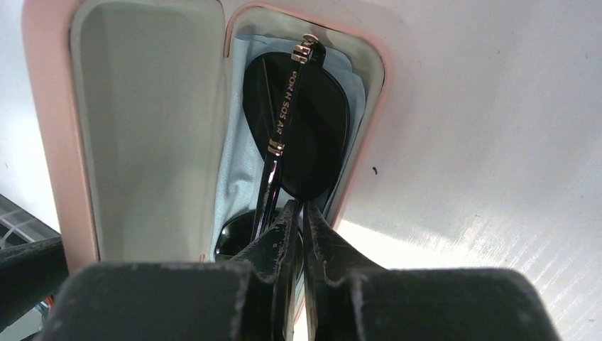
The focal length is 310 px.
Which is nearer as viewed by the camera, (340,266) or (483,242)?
(340,266)

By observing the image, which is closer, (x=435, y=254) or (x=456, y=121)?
(x=456, y=121)

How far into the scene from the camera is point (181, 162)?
0.464 feet

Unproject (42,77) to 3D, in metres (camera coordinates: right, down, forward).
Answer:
(-0.061, -0.022, 0.071)

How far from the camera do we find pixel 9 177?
11.96 inches

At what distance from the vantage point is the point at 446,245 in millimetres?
129

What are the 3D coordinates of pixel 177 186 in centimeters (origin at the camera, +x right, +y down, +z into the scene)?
(-6.0, 0.7, 14.5)

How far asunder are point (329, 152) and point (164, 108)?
68 mm

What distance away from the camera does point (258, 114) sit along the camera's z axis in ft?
0.435

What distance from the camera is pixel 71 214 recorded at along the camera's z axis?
0.090 meters

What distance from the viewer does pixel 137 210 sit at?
125 mm

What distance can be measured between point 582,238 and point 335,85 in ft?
0.337

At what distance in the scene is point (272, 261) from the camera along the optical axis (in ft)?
0.253

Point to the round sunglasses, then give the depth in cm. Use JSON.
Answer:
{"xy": [319, 128], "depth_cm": 12.3}

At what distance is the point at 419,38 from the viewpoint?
10.6 centimetres

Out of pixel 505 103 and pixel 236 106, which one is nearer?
pixel 505 103

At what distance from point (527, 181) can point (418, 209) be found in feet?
0.130

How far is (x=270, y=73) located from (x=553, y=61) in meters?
0.095

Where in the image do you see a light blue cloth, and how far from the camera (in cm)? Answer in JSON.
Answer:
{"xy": [233, 142], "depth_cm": 14.4}
